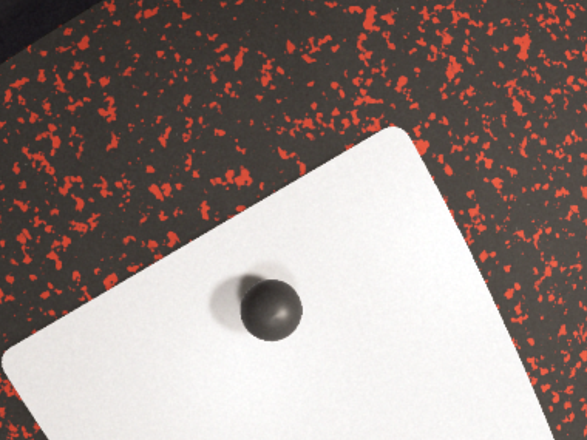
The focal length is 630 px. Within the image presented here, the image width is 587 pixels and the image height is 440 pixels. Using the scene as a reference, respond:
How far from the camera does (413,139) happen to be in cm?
45.7

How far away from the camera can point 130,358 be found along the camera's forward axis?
1.443ft

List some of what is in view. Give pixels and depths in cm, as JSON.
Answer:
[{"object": "ball", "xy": [271, 311], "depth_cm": 40.7}]

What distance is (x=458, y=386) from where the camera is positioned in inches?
18.54

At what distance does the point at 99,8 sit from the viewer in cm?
42.4

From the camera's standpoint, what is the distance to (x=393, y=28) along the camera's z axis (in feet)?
1.478

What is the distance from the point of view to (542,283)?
0.477 meters

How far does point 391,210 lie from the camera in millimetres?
456
